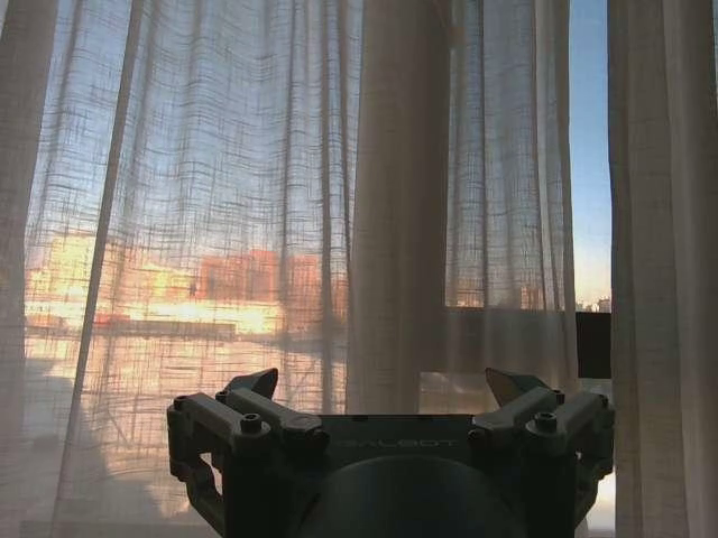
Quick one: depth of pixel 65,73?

4.4 ft

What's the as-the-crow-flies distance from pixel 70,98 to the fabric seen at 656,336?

5.9 ft

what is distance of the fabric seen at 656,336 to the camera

3.8 ft

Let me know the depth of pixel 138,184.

4.3 ft

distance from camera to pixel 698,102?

4.0 ft

